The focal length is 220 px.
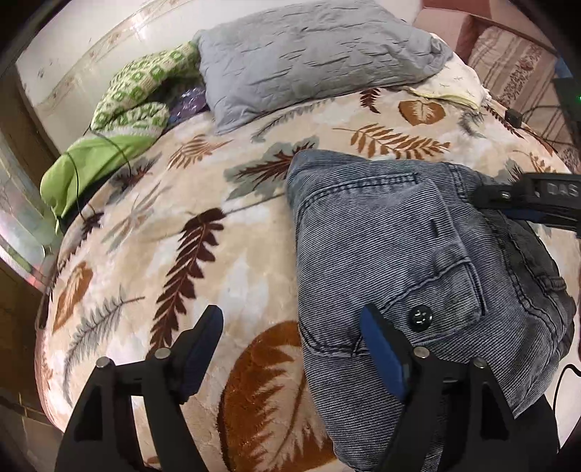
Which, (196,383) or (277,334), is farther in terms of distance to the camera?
(277,334)

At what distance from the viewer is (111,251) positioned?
26.9 centimetres

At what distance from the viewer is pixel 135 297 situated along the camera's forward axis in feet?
0.663

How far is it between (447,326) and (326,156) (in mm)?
158

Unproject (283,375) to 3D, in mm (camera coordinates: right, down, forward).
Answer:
(-5, 87, 138)

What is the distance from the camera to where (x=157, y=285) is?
20.5 centimetres

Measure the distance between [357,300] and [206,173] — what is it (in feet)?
0.999

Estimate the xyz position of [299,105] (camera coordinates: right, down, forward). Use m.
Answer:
(0.021, -0.314, 0.412)

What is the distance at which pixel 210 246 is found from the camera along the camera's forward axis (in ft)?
0.725

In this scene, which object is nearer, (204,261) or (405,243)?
(405,243)

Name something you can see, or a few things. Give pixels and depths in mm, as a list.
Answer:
- grey pillow (309, 58): 338 mm
- green patterned blanket (142, 91): 378 mm
- pocket button (419, 318): 98 mm
- pants (392, 254): 118 mm
- buttoned back pocket (436, 301): 96 mm

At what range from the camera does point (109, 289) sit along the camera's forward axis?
219 millimetres

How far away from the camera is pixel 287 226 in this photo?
216 mm

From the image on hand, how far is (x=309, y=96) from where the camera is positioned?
1.332 ft

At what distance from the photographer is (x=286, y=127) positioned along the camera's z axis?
36.2 centimetres

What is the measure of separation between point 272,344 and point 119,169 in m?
0.541

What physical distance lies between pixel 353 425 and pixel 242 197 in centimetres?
24.8

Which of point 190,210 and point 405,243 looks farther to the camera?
point 190,210
